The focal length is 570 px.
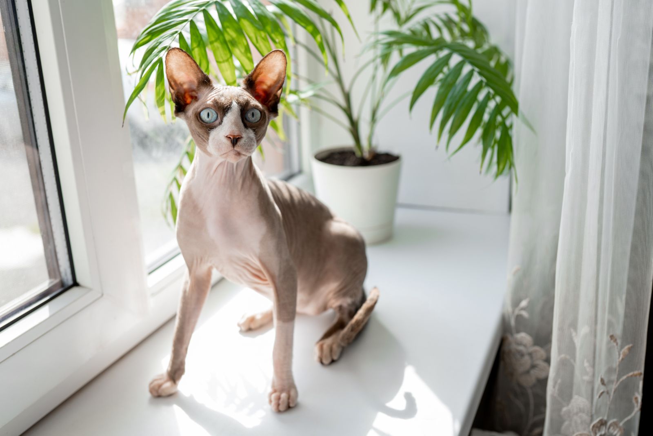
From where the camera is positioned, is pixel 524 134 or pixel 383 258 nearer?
pixel 524 134

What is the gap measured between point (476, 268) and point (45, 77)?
82 cm

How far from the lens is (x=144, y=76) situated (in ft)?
2.18

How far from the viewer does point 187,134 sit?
108cm

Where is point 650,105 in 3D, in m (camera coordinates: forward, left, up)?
(0.71, -0.40, 0.14)

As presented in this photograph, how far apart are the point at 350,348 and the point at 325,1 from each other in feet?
2.65

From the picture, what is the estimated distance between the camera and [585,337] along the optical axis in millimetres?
777

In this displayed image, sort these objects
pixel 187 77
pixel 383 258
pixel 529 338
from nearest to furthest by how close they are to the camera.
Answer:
pixel 187 77 < pixel 529 338 < pixel 383 258

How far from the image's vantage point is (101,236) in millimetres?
805

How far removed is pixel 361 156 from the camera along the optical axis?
1208mm

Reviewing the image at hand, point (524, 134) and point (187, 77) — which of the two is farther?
point (524, 134)

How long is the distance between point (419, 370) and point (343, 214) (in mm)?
425

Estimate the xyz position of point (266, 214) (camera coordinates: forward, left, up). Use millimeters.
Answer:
(699, 73, 4)

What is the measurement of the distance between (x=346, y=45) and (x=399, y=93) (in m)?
0.17

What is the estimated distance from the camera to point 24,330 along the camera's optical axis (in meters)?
0.72

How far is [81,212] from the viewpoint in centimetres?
77

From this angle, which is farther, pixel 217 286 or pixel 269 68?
pixel 217 286

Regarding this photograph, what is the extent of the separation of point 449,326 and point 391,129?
601 mm

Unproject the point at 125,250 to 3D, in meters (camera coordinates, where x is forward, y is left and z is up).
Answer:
(0.84, 0.30, -0.05)

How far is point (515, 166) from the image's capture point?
34.6 inches

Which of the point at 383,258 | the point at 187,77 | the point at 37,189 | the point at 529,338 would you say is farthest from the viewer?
the point at 383,258

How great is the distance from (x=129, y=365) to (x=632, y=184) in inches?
29.2

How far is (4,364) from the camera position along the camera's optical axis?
683 mm
